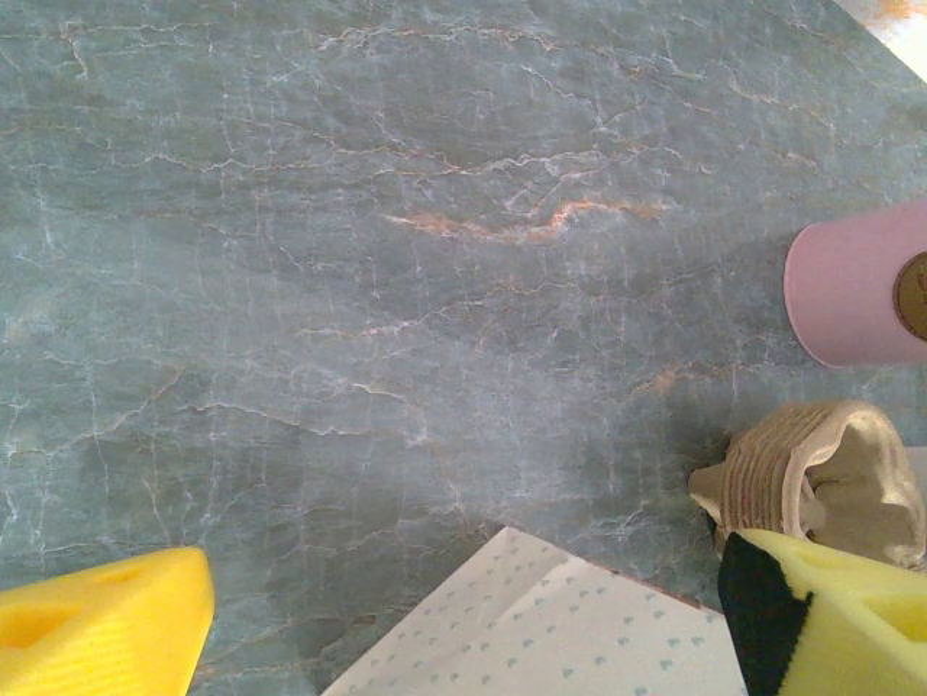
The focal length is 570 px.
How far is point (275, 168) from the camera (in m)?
0.243
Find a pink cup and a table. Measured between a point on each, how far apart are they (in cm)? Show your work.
Pink cup: at (855, 283), depth ≈ 35.0 cm
Table: at (362, 261), depth ≈ 25.7 cm
Gap across the image ≈ 29.0 cm
Depth gap = 35.0 − 25.7 = 9.3 cm
Distance = √(gap across the image² + depth gap²) = √(29.0² + 9.3²) = 30.5 cm
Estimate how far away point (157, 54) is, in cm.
22.5
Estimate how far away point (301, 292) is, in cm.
24.4
